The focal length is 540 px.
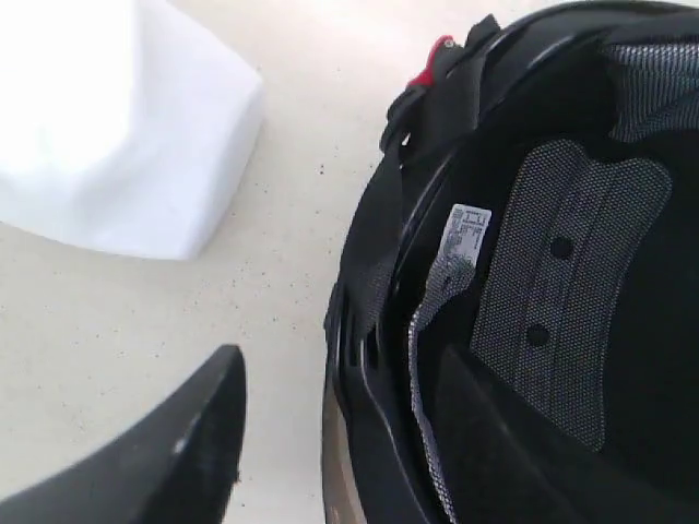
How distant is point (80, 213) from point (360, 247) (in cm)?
16.6

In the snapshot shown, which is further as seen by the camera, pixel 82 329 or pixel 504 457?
pixel 82 329

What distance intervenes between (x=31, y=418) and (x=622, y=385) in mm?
338

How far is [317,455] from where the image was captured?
0.324 metres

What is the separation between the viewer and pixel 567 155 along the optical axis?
11.32 inches

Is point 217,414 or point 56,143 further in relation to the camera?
point 56,143

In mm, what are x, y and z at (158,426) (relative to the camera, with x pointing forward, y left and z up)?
(82, 29, -28)

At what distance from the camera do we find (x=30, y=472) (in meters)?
0.315

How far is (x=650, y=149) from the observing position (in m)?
0.269

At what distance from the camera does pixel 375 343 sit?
21.5 centimetres

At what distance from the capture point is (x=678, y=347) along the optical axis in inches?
11.06

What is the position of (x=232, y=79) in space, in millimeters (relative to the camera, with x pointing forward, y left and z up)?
(313, 67, 93)

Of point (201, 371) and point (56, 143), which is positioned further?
point (56, 143)

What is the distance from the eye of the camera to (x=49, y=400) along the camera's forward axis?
1.061 feet

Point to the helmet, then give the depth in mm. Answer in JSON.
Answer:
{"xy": [568, 252], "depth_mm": 306}

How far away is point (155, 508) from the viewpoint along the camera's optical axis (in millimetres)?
64

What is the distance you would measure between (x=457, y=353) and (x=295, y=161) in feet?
0.868

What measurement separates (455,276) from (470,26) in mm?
195
